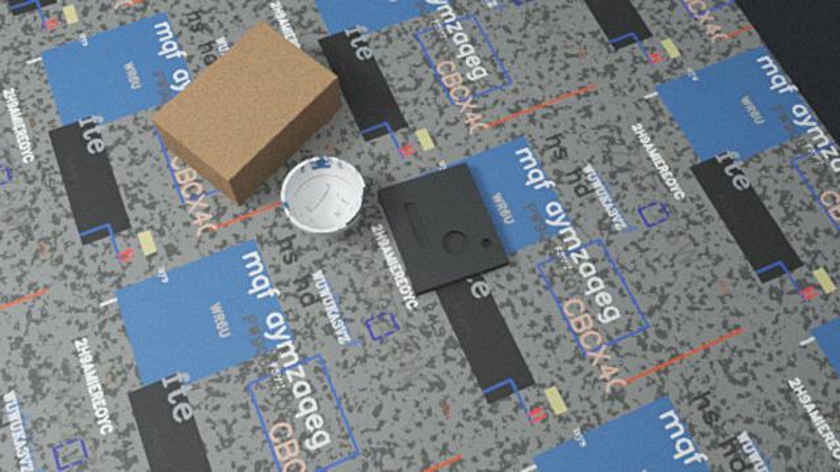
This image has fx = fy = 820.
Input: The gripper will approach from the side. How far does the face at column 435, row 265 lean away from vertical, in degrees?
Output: 90°
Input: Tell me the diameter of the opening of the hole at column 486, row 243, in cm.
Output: 1.2 cm
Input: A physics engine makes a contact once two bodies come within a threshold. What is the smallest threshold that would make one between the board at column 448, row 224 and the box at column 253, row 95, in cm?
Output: 11.0 cm
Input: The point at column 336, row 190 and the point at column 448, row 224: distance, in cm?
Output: 13.5 cm
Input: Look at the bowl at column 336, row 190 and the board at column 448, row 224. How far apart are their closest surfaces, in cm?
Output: 2.7 cm
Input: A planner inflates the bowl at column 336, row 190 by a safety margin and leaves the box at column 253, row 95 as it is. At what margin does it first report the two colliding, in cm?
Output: 3.6 cm
